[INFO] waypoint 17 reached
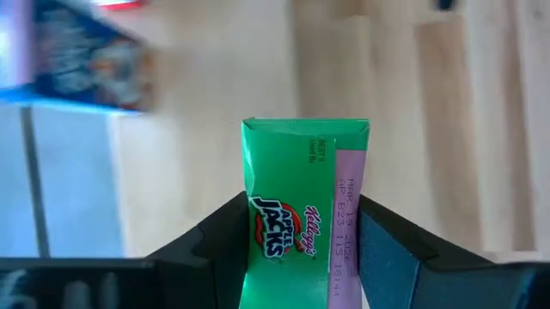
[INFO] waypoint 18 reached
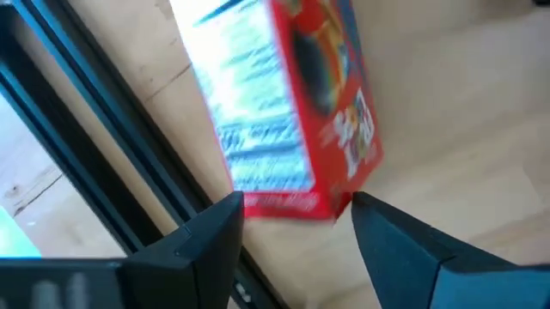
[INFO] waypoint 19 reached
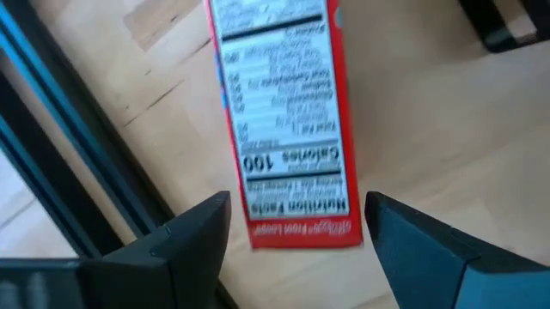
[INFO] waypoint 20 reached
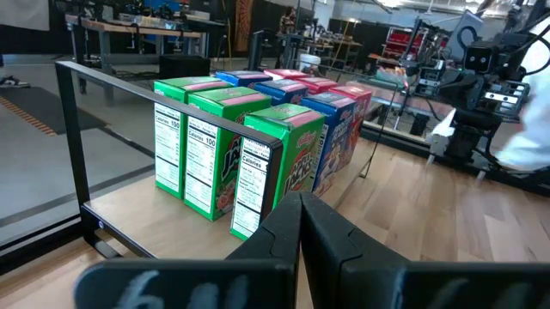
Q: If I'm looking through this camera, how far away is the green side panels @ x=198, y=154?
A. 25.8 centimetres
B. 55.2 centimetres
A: A
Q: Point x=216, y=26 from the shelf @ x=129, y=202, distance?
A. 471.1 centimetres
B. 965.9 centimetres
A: A
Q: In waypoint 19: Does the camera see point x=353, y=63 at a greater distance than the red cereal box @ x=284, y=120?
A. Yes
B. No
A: A
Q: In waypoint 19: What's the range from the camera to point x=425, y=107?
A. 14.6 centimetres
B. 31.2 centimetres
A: A
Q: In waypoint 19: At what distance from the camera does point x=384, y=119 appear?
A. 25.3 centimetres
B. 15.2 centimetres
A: B
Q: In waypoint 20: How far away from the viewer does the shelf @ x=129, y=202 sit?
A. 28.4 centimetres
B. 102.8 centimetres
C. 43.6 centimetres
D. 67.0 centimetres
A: A
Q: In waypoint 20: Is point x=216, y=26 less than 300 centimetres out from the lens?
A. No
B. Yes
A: A
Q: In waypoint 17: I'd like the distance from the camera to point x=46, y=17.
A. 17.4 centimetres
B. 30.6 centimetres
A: A
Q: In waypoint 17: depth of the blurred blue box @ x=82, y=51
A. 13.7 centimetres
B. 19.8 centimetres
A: B
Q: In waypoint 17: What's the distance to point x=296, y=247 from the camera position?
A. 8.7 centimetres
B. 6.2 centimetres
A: A
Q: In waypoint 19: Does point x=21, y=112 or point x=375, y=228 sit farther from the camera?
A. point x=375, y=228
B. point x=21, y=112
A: B
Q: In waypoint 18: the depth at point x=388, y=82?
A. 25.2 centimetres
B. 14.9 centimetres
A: B
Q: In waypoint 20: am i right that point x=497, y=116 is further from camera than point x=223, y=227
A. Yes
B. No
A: A
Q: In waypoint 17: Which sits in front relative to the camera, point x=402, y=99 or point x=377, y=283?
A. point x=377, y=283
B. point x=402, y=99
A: A
